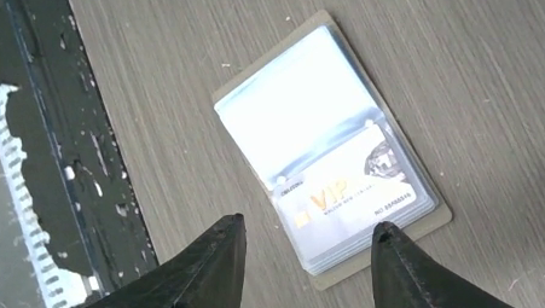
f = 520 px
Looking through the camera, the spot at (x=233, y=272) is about 5.1 inches away.
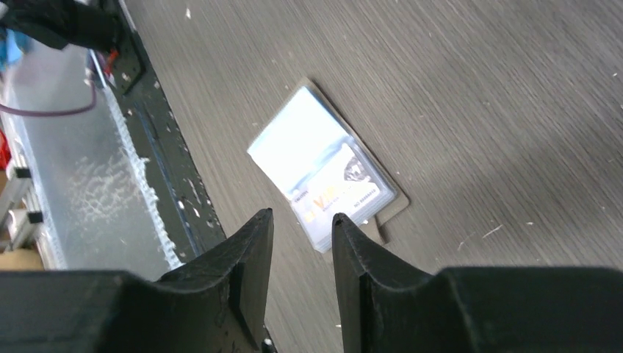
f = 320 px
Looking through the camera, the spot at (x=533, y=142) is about 8.8 inches away.
